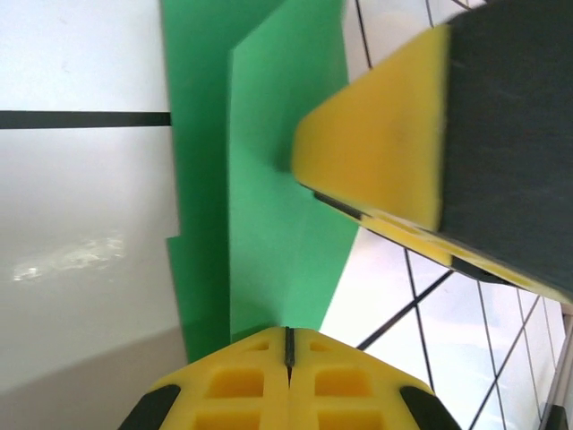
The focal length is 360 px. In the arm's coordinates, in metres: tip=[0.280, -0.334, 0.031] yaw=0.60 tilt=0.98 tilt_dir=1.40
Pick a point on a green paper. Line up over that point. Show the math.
Green paper: pixel (201, 29)
Where the gripper would land: (237, 336)
Gap right in the image ~ -0.019 m
Gap up in the image ~ 0.095 m
Image right, in the arm's axes = (cos(yaw), sin(yaw)) = (cos(0.60), sin(0.60)) = (0.825, 0.565)
Image up, in the arm's axes = (-sin(yaw), cos(yaw)) = (-0.565, 0.825)
Move = gap right * image right + gap up * image up = -0.019 * (0.825, 0.565) + 0.095 * (-0.565, 0.825) = (-0.069, 0.068) m
New position = tip + move = (0.280, -0.334) + (-0.069, 0.068) = (0.211, -0.266) m
Distance to move = sqrt((-0.069)**2 + 0.068**2) = 0.097 m
Lined up before the move (within 0.02 m)? 0.097 >= 0.02, so no
